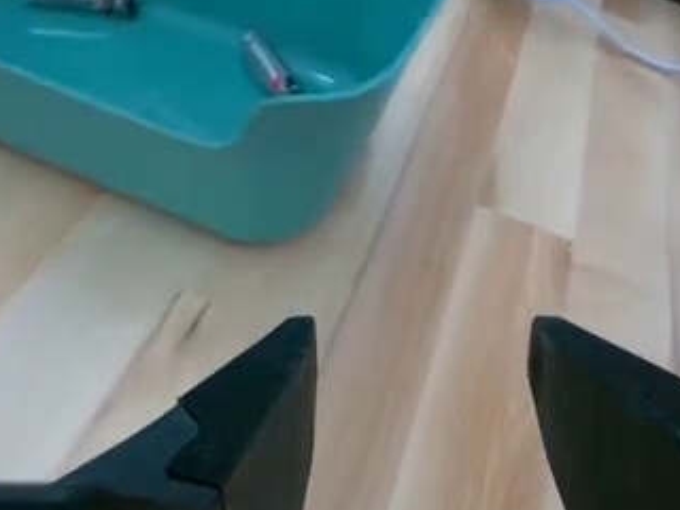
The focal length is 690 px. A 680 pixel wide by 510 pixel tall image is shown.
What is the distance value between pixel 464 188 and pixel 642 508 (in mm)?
228

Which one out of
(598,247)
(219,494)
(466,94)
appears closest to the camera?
(219,494)

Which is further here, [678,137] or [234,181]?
[678,137]

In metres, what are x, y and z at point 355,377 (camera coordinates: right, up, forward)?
(0.005, -0.039, 0.220)

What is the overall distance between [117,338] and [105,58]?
0.473ft

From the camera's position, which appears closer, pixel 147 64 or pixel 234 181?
pixel 234 181

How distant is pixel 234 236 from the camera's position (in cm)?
23.8

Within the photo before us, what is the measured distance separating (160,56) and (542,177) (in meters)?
0.181

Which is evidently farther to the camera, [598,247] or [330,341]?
[598,247]

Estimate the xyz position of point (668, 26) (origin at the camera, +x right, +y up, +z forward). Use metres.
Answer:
(0.218, 0.152, 0.446)

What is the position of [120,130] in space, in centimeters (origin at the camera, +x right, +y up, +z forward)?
(-6.7, 3.8, 21.1)

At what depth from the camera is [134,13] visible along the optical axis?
0.321 meters

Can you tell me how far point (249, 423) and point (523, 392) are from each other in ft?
0.573

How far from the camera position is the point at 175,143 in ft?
0.679

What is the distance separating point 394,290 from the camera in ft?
0.811

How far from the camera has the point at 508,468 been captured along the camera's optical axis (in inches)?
8.29

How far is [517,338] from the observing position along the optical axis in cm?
24.4

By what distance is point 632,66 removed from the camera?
1.313 ft

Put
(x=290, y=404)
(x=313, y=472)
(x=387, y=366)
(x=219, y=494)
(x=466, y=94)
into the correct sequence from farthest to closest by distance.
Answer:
(x=466, y=94) > (x=387, y=366) > (x=313, y=472) > (x=290, y=404) > (x=219, y=494)

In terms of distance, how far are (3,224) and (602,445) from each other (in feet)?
0.686

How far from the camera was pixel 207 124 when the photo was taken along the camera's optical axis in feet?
0.929

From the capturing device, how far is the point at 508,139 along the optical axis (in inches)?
12.75

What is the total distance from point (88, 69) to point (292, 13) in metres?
0.090
